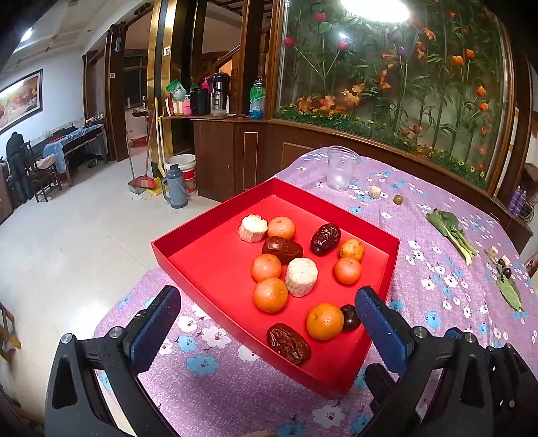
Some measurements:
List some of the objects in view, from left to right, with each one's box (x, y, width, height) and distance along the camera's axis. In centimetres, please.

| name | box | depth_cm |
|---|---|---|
| red box | [131, 135, 17, 13] | 333.9 |
| red box | [152, 178, 247, 220] | 23.8 |
| blue thermos | [161, 164, 27, 45] | 164.3 |
| white bucket | [165, 154, 32, 40] | 171.0 |
| white corn cob piece | [238, 214, 30, 29] | 25.7 |
| brown dried date | [262, 236, 41, 28] | 23.5 |
| brown dried date | [267, 323, 44, 43] | 15.1 |
| white corn cob piece | [285, 258, 33, 39] | 20.0 |
| brown dried date | [310, 223, 31, 32] | 25.9 |
| clear plastic cup | [326, 146, 31, 45] | 40.5 |
| dark round fruit | [340, 304, 21, 28] | 16.9 |
| white corn cob piece | [369, 186, 12, 13] | 42.4 |

